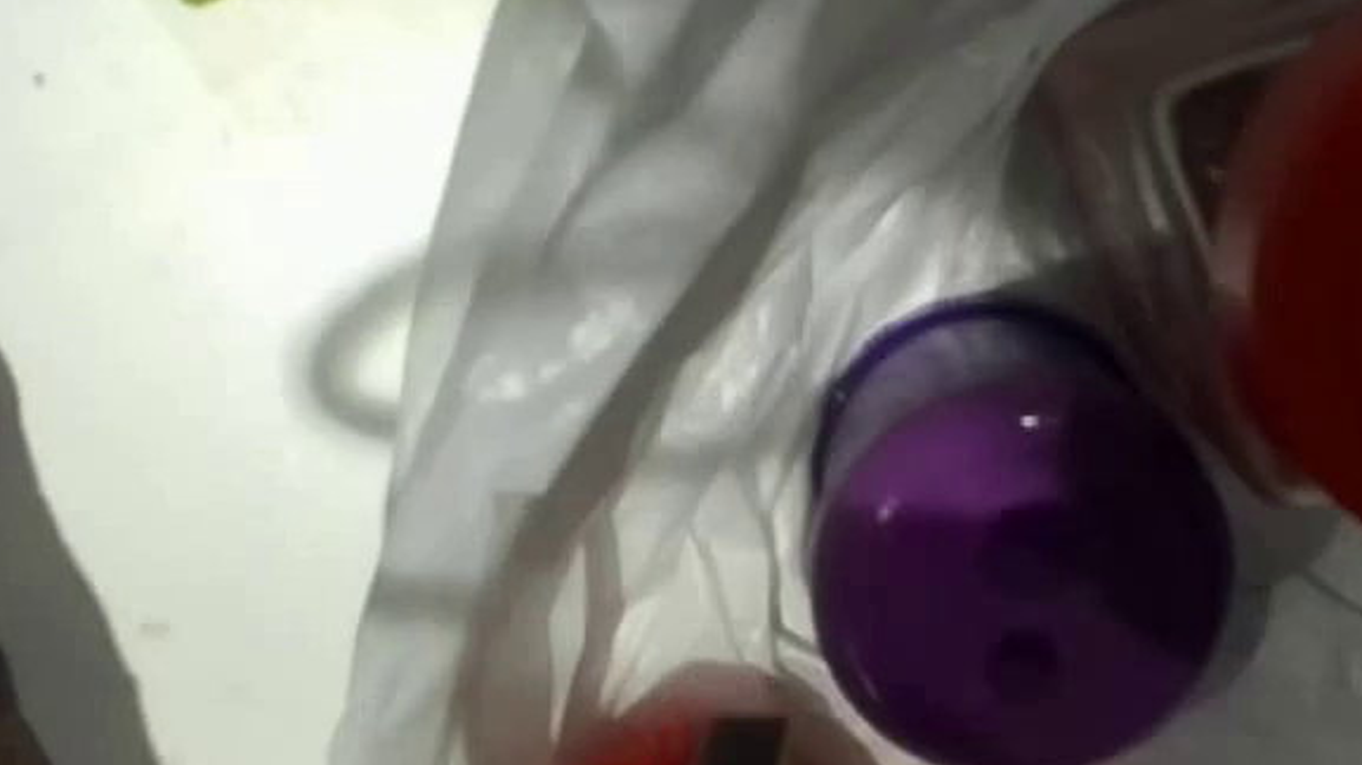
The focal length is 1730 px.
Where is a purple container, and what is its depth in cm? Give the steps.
Position in the image: (1013, 525)
Edge pixels: (813, 540), (1228, 540)
Apparent span = 1228 − 813 = 415 px
True span ≈ 4.3 cm
Depth = focal length × true span / apparent span = 1730 × 4.3 / 415 = 17.9 cm
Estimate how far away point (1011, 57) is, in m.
0.205
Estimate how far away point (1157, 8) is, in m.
0.191
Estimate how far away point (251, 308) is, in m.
0.223
